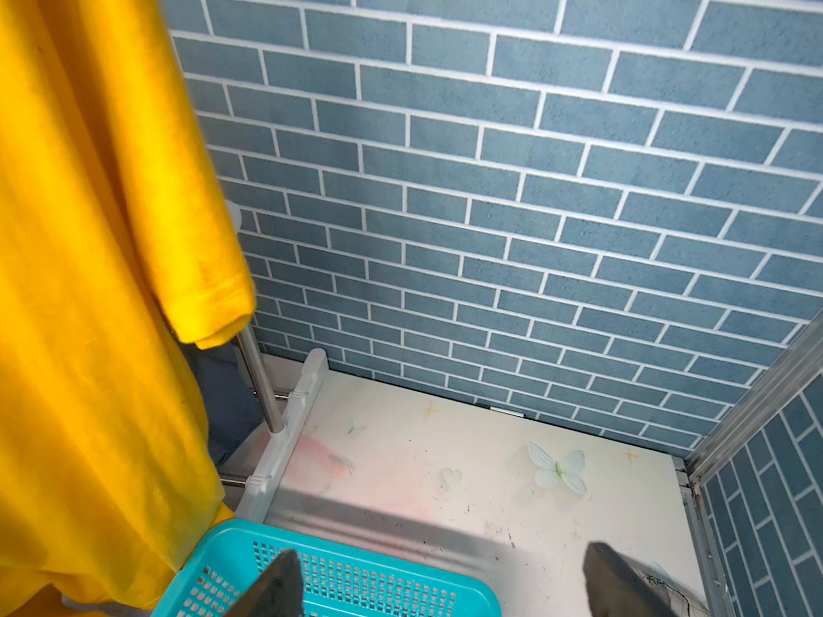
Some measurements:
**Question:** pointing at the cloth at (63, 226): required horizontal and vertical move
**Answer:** 21.1 centimeters left; 5.0 centimeters up.

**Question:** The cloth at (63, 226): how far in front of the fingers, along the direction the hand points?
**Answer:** 15.3 centimeters.

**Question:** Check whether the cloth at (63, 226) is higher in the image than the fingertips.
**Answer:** Yes.

